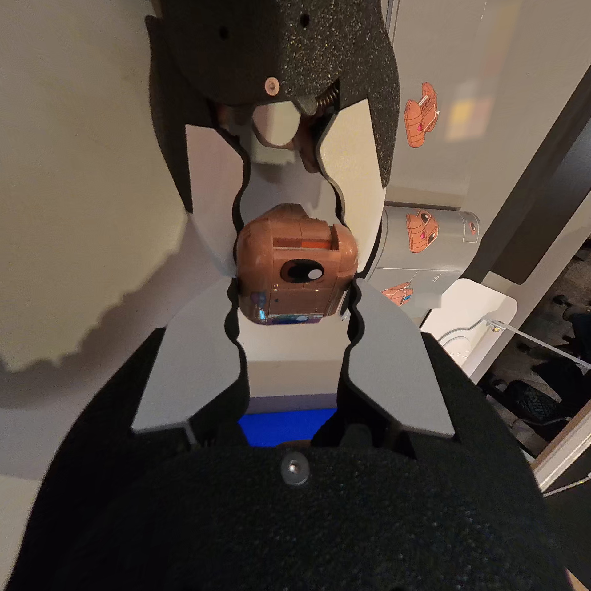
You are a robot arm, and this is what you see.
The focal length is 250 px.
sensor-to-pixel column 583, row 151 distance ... 32 centimetres
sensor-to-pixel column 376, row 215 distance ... 14 centimetres
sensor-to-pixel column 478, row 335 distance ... 40 centimetres
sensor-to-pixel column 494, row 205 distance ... 32 centimetres
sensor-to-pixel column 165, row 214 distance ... 23 centimetres
